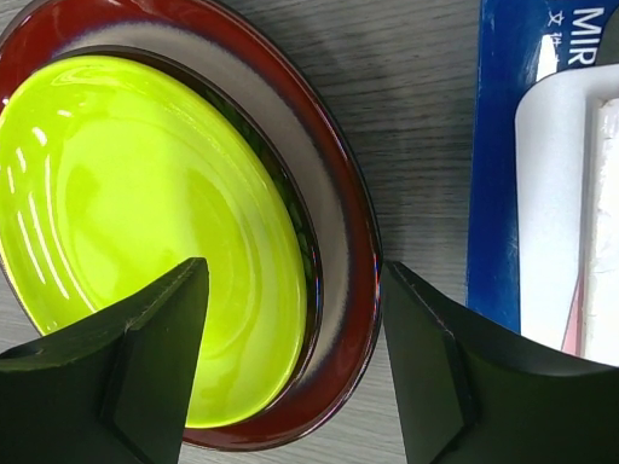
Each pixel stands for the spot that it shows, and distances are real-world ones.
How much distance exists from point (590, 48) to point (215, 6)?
0.344ft

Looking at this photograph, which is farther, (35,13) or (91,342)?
(35,13)

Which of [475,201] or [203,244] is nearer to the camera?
[475,201]

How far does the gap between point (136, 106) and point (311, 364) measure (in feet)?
0.36

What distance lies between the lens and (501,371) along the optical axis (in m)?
0.06

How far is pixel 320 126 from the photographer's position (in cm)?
14.3

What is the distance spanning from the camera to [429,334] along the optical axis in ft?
0.31

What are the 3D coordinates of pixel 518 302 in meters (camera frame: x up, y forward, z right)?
(-0.021, 0.145, 0.063)

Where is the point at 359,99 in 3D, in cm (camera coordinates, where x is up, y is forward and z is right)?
(4.4, 15.7, 1.7)

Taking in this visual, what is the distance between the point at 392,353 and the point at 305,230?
4.5 centimetres

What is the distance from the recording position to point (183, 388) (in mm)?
119

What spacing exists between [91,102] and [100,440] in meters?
0.13

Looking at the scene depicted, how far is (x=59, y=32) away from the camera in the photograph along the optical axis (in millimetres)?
169

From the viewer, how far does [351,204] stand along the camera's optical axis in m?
0.15

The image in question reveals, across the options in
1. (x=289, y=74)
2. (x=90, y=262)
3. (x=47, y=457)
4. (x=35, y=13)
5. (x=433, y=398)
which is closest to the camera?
(x=47, y=457)

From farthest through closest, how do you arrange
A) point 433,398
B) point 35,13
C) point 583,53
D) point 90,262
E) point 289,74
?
point 90,262
point 35,13
point 289,74
point 583,53
point 433,398

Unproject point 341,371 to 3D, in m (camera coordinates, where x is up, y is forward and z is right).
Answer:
(-0.051, 0.174, 0.012)

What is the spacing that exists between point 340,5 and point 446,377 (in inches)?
4.67

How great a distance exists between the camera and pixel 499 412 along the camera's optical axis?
6.2 cm

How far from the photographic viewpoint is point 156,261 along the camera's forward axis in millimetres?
189

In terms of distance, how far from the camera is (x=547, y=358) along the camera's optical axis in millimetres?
73

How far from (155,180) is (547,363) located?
142 millimetres

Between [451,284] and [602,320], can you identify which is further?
[451,284]
